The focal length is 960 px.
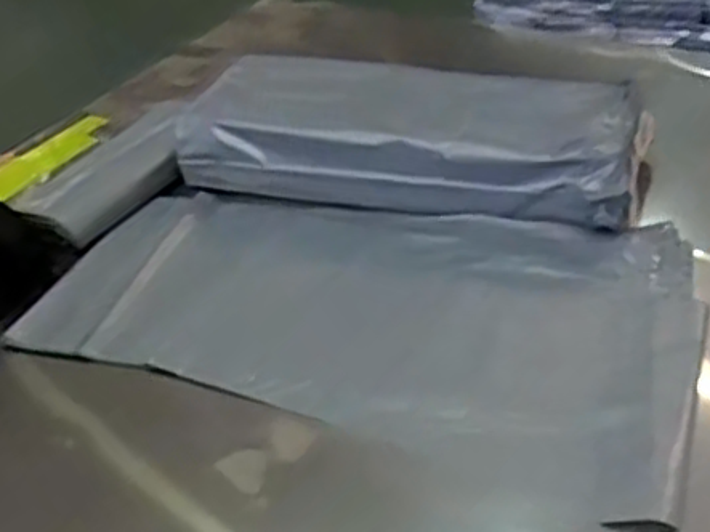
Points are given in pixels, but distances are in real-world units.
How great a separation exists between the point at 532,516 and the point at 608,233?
43.6cm

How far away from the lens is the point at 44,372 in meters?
1.10

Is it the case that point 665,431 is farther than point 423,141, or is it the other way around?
point 423,141

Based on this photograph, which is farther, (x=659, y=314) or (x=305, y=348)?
(x=305, y=348)

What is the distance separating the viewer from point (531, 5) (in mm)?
2662

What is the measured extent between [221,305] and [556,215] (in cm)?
42.7

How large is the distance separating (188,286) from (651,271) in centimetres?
54.1

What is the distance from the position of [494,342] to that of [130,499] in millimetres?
434

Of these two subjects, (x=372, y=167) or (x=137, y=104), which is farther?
(x=137, y=104)

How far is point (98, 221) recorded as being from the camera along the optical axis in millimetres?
1279

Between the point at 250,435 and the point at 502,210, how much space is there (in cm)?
45.2

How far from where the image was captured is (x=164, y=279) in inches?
45.40

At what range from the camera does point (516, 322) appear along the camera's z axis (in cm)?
109.9

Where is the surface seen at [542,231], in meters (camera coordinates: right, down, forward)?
(0.237, -0.043, 1.206)

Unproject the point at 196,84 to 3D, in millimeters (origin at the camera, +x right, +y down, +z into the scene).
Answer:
(-278, -320, 1706)

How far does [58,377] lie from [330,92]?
0.52 metres

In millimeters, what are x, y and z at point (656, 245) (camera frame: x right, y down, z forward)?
(361, -24, 1139)

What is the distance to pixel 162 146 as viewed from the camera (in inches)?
52.82

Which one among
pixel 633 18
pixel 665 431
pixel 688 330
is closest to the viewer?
pixel 665 431

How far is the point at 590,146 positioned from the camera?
1115mm

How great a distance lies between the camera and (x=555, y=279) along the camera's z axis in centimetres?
112.1

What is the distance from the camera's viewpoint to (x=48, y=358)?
1.11 metres

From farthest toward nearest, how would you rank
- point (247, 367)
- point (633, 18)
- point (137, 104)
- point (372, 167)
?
point (633, 18) > point (137, 104) > point (372, 167) > point (247, 367)
